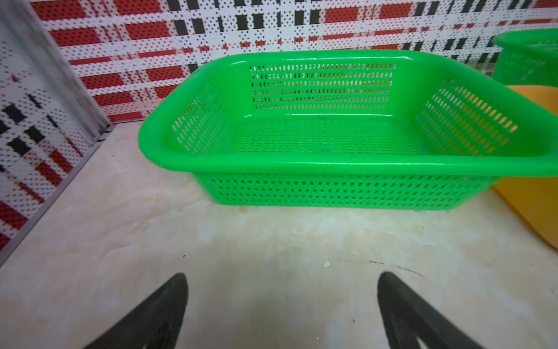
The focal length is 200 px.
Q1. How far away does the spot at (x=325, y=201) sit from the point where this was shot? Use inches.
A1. about 8.3 in

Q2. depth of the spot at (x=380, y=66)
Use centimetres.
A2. about 31.6 cm

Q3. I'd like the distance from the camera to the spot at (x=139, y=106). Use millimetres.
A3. about 424 mm

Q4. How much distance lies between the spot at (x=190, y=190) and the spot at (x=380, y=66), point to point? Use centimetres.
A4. about 33.9 cm

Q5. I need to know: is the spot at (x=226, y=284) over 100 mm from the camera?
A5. yep

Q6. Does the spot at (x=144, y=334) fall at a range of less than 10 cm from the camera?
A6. yep

